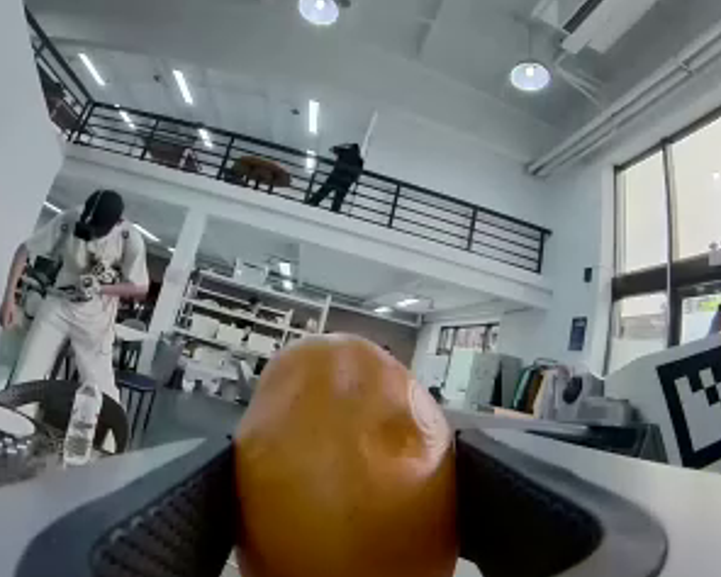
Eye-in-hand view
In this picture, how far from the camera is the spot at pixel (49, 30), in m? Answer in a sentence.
Looking through the camera, the spot at pixel (49, 30) is about 4.432 meters away.
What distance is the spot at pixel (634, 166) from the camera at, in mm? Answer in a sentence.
Measured from the camera, the spot at pixel (634, 166) is 4345 millimeters away.
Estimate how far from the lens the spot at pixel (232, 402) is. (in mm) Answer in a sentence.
Seen from the camera, the spot at pixel (232, 402) lies at a depth of 4425 millimeters.
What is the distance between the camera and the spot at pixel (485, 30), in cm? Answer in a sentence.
The estimated depth of the spot at pixel (485, 30) from the camera is 448.3 centimeters.
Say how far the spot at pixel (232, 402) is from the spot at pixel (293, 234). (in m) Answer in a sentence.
The distance separating the spot at pixel (232, 402) and the spot at pixel (293, 234) is roughly 2.302 meters.
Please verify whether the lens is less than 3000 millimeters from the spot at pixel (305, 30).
No.
